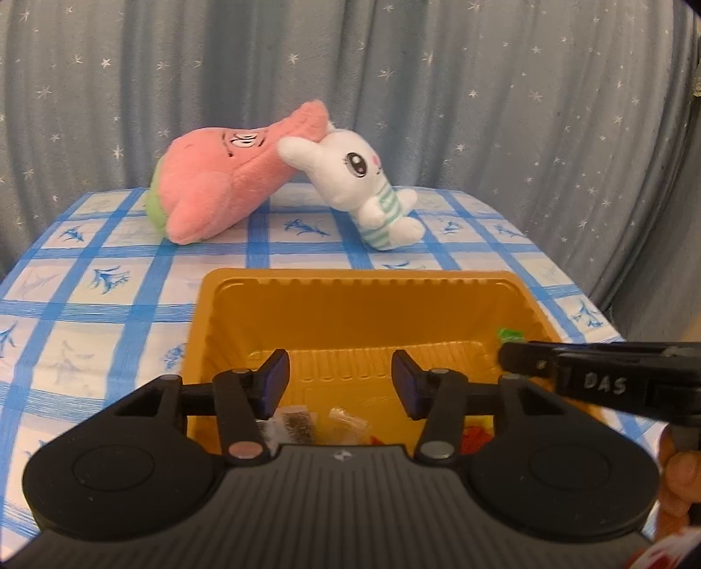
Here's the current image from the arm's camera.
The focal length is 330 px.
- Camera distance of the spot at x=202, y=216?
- Roughly 29.5 centimetres from the viewpoint.
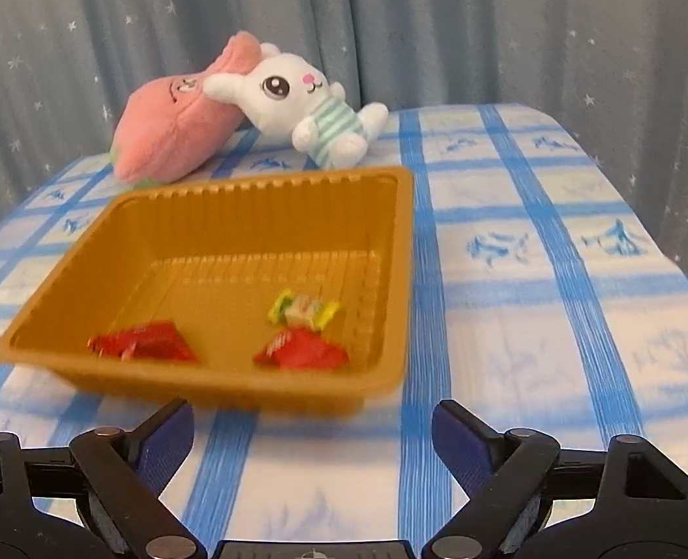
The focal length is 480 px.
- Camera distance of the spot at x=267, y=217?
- Roughly 39.6 centimetres from the viewpoint.
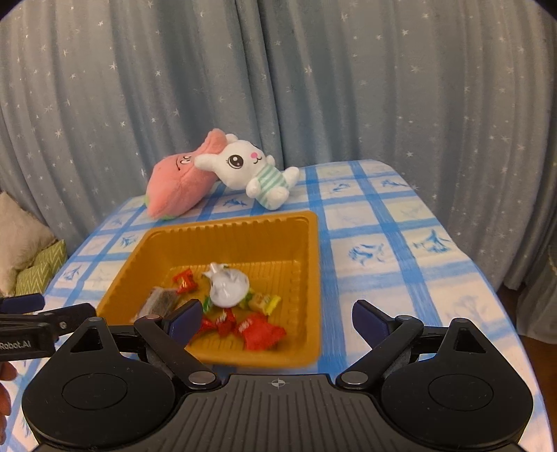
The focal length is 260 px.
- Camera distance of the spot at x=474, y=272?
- Roughly 28.2 centimetres from the viewpoint.
